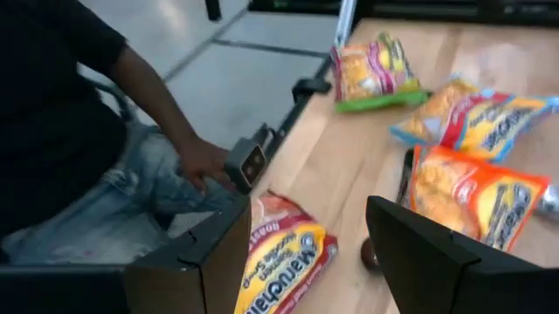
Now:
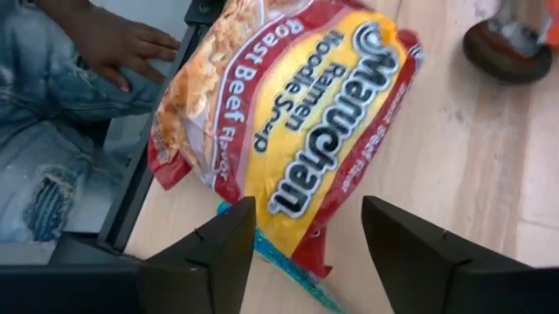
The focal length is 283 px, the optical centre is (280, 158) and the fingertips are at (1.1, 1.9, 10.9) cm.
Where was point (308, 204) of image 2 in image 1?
out of view
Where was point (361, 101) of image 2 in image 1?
[296, 271]
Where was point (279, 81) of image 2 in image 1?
[262, 254]
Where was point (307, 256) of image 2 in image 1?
out of view
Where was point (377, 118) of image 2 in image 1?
[303, 281]
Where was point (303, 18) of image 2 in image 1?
[280, 223]
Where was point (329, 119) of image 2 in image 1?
[279, 278]
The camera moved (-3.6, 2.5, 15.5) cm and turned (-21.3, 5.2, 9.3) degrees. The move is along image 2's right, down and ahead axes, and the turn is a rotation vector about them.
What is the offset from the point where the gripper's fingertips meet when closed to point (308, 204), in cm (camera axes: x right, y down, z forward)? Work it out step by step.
Match in image 1: out of view, so can't triangulate
Depth by eye ≈ 11.0 cm
Right of the camera = (x - centre x) · depth / focal length = (308 - 280) · 11.0 / 283 = 1.1 cm
Down from the camera = (y - centre y) · depth / focal length = (204 - 158) · 11.0 / 283 = 1.8 cm
Offset = (right, down, depth) - fingertips = (1.1, 1.8, 11.0) - (1.1, 1.9, 10.9) = (0.0, -0.1, 0.1) cm
Would closing now pinch that exact spot? yes
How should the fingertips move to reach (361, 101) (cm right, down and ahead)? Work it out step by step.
Match in image 1: (296, 271)
Lens distortion: small
With the camera's turn undone = (296, 271) rotated by (21.3, -5.2, -9.3) degrees = (278, 159)
Disparity in x = 278 - 361 = -83 px
Pixels from centre = 278 - 280 = -2 px
Depth = (focal length · move right - pixels from centre · move ahead) / disparity = (283 · (-3.6) - (-2) · 15.5) / (-83) = (-1018.8 - (-31)) / (-83) = -987.8 / (-83) = 11.9 cm
Right of the camera = (x - centre x) · depth / focal length = (361 - 280) · 11.9 / 283 = 3.4 cm
Down from the camera = (y - centre y) · depth / focal length = (101 - 158) · 11.9 / 283 = -2.4 cm
Offset = (right, down, depth) - fingertips = (3.4, -2.4, 11.9) - (1.1, 1.9, 10.9) = (2.3, -4.3, 1.0) cm
Would closing now pinch that exact spot? no
